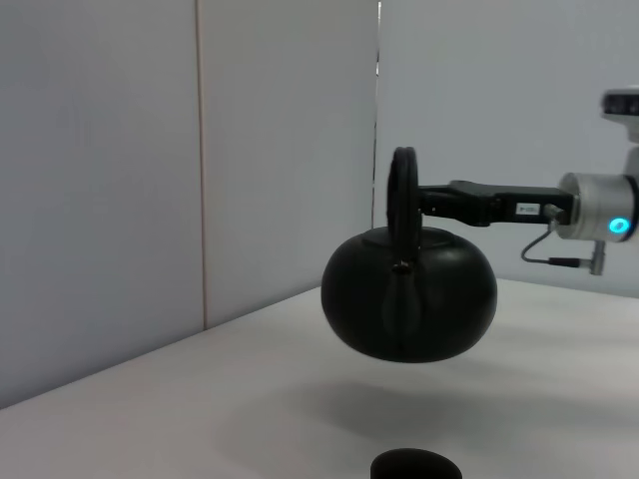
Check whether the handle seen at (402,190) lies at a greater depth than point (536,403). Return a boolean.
False
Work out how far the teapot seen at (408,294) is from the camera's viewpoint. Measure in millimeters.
388 millimetres
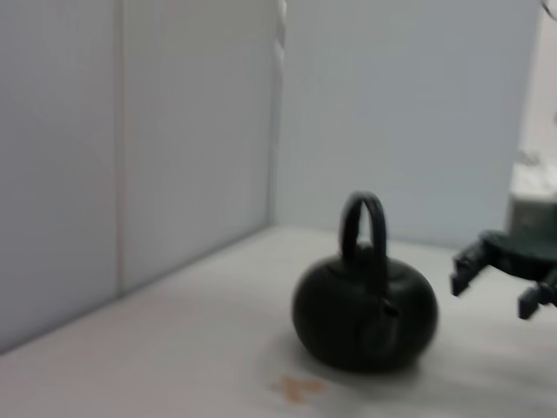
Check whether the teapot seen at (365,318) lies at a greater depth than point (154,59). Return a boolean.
False
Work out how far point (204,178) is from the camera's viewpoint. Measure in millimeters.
753 millimetres
